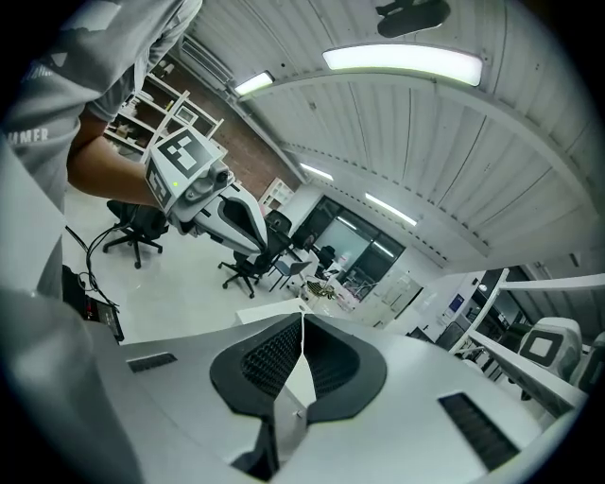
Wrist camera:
depth from camera for the surface at (x=367, y=223)

447 centimetres

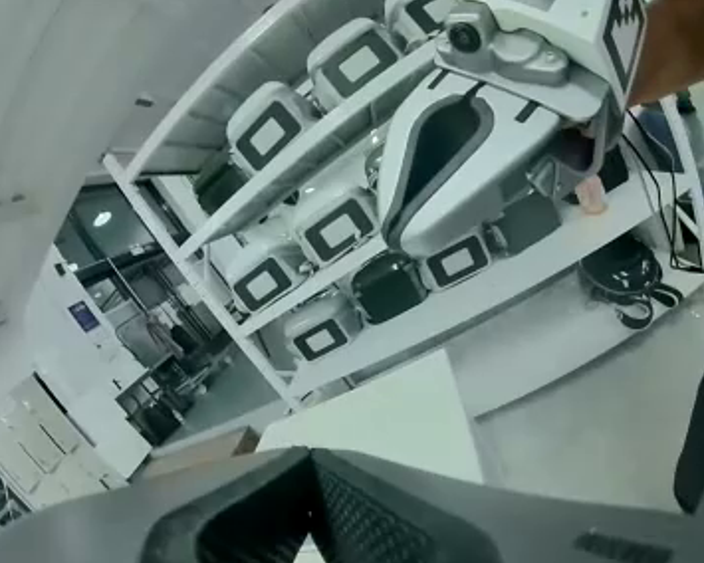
depth from camera for the surface at (x=44, y=326)

256 centimetres

